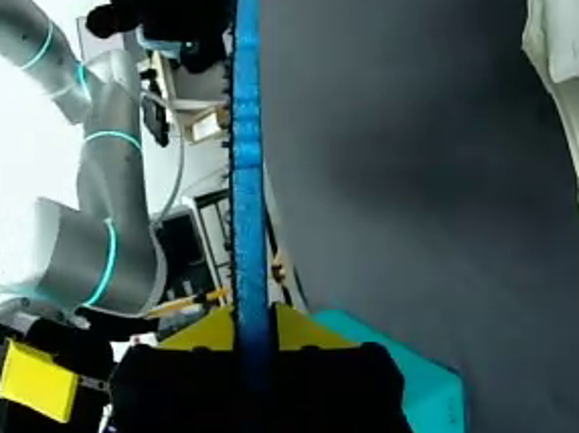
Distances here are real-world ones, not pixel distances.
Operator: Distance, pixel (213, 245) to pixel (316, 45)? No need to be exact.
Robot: 10 feet.
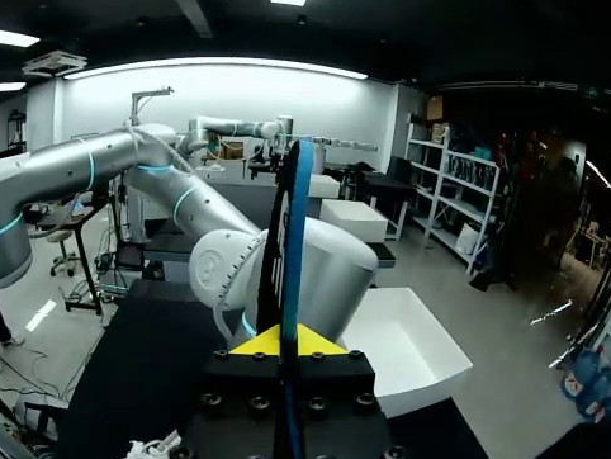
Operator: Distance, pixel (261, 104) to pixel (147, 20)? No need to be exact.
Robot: 9 feet.
